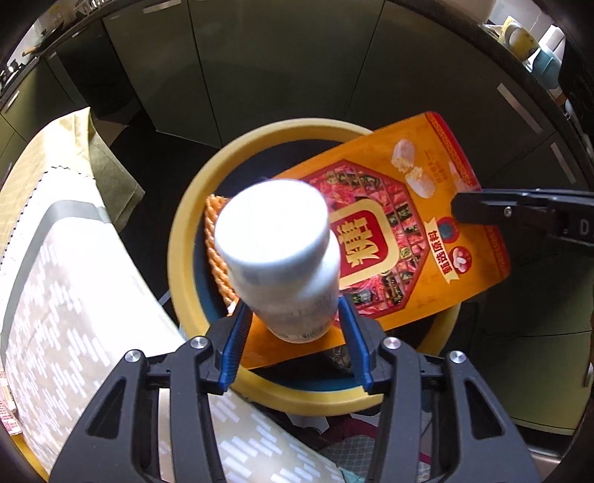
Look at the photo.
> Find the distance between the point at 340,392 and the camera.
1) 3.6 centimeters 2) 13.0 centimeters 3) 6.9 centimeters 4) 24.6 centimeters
2) 13.0 centimeters
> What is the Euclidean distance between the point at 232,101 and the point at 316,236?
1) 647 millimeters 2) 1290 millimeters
1) 647 millimeters
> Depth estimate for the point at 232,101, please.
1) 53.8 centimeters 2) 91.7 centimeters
1) 53.8 centimeters
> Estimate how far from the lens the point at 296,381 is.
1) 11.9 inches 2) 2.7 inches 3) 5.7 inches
3) 5.7 inches
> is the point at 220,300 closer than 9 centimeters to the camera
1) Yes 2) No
2) No
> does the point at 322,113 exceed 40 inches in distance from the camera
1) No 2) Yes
1) No
